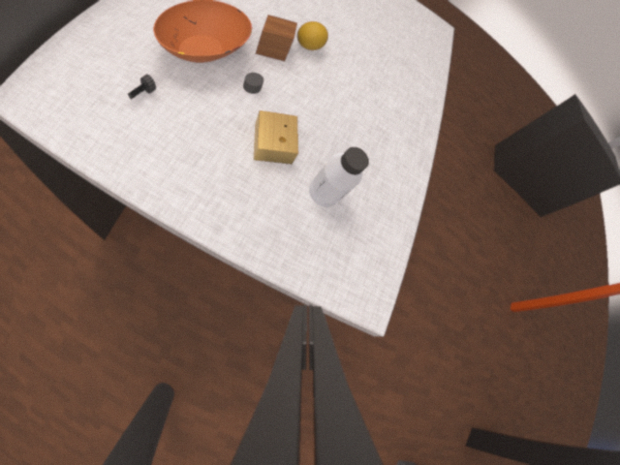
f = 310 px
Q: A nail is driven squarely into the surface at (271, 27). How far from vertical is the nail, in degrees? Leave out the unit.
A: 1
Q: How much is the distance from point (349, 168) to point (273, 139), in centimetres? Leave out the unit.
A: 11
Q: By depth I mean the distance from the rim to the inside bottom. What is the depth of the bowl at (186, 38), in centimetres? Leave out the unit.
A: 5
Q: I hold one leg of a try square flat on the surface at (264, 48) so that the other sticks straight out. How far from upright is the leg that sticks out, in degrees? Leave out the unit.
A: 90
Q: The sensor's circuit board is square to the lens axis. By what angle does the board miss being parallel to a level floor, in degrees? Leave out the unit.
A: 25
